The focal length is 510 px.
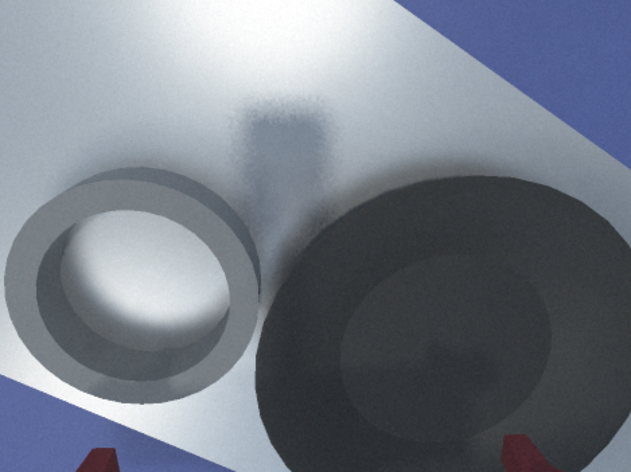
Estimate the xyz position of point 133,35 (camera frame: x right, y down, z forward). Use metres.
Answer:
(-0.070, -0.077, 0.199)

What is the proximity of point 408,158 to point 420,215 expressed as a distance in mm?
26

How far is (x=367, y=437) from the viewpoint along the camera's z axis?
0.851ft

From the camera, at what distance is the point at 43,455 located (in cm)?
25.9

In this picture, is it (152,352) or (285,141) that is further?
(152,352)

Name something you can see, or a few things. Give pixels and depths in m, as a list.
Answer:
- plate (452, 342): 0.248 m

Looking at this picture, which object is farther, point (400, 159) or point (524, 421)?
point (524, 421)

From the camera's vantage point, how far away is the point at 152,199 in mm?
195

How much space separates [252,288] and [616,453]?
229 millimetres

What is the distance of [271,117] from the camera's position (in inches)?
8.36

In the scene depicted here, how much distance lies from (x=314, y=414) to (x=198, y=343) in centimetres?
6.5

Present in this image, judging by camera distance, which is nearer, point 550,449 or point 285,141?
point 285,141

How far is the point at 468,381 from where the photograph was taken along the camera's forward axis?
0.839 feet

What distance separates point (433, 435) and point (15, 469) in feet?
0.701

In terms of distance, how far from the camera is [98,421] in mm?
255

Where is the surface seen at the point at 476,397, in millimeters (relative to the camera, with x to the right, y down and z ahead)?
(82, 82, 259)

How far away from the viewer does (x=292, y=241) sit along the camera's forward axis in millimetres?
230

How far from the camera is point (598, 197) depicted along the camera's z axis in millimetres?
233
